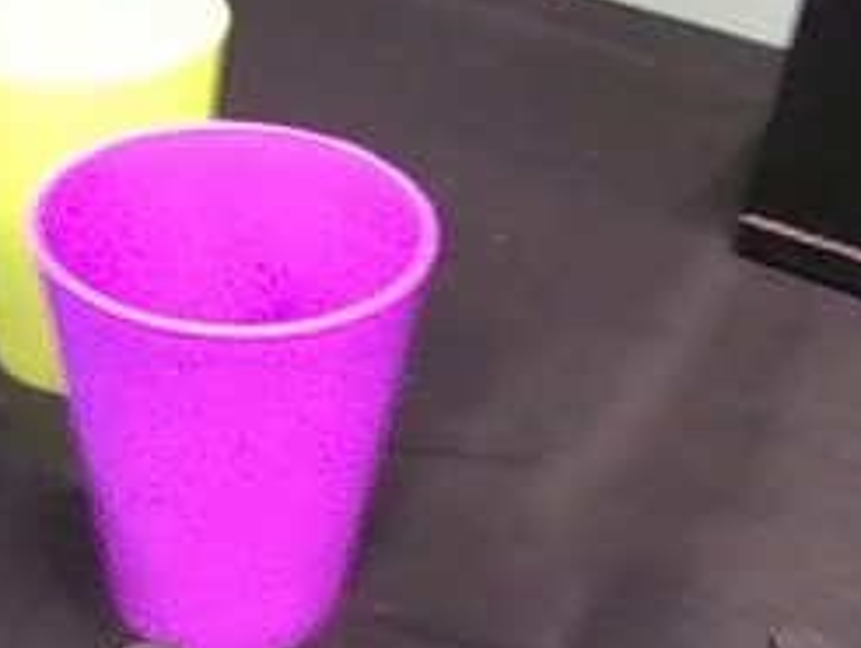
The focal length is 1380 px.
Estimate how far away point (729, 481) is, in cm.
30.3
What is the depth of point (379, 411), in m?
0.22
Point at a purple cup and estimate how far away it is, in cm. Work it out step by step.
Position in the image: (229, 267)
Endpoints: (128, 623), (264, 126)
Span in pixels = √((264 − 128)² + (623 − 126)²) = 515 px
True span ≈ 9.3 cm
Depth = focal length × true span ÷ span in pixels = 1380 × 9.3 ÷ 515 = 24.9 cm
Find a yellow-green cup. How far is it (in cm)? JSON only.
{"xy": [75, 78], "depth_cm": 25.1}
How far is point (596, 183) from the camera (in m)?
0.41
